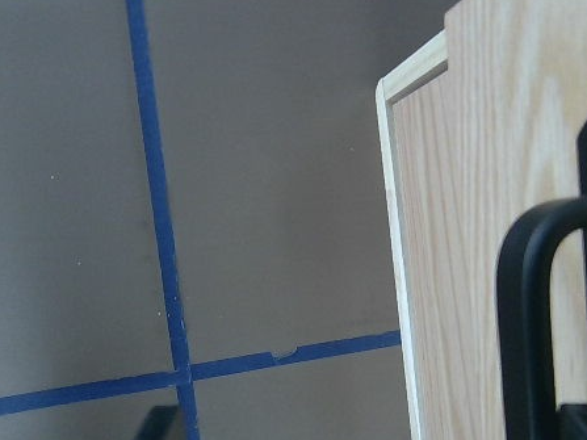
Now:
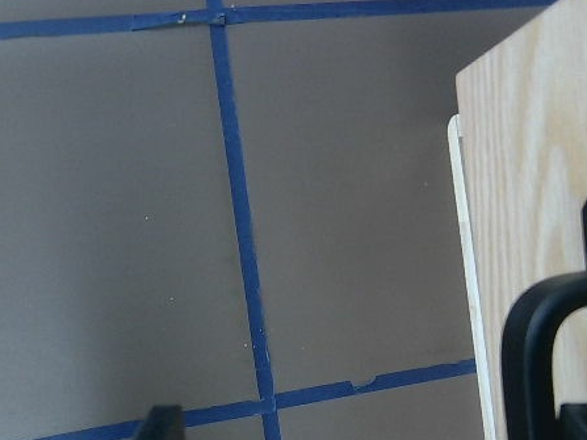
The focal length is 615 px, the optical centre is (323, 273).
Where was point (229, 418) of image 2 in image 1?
[141, 389]
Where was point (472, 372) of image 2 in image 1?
[396, 343]
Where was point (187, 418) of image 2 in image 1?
[98, 389]
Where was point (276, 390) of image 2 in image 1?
[192, 361]
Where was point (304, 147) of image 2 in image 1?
[223, 107]
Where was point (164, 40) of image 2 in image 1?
out of view
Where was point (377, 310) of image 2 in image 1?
[300, 279]
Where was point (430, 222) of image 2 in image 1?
[356, 189]
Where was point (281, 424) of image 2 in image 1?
[197, 396]
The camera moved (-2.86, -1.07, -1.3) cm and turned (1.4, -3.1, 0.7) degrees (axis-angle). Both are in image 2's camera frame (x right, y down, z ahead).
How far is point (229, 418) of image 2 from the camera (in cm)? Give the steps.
Same point in image 1: (141, 389)
Lens distortion: small
Without the rotation = (141, 389) rotated by (-1.4, 3.1, -0.7) degrees = (177, 405)
Shift in x = 177 − 229 = -52 px
Pixels from centre = 177 − 323 = -146 px
Depth = (focal length × move right − pixels from centre × move ahead) / shift = (615 × (-2.86) − (-146) × (-1.3)) / (-52) = (-1758.9 − 189.8) / (-52) = -1948.7 / (-52) = 37.5 cm
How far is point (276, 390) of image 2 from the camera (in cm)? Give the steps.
Same point in image 1: (192, 361)
Lens distortion: small
Without the rotation = (192, 361) rotated by (-1.4, 3.1, -0.7) degrees = (227, 377)
Shift in x = 227 − 276 = -49 px
Pixels from centre = 227 − 323 = -96 px
Depth = (focal length × move right − pixels from centre × move ahead) / shift = (615 × (-2.86) − (-96) × (-1.3)) / (-49) = (-1758.9 − 124.8) / (-49) = -1883.7 / (-49) = 38.4 cm
